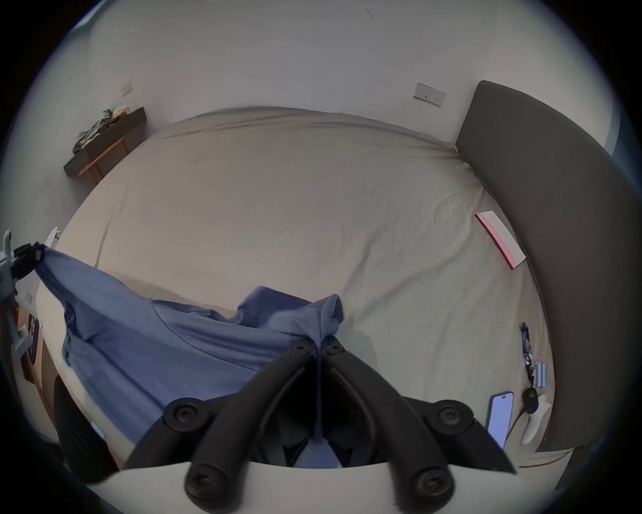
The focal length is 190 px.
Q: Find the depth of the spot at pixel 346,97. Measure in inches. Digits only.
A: 31.3
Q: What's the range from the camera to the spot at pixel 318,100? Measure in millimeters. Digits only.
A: 827
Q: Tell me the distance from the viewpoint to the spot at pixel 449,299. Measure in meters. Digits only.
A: 0.302
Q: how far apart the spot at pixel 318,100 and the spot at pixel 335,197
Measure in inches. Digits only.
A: 33.2
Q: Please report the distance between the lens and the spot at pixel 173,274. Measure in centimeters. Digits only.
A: 28.8
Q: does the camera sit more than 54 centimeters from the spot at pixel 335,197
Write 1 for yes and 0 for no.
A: 0
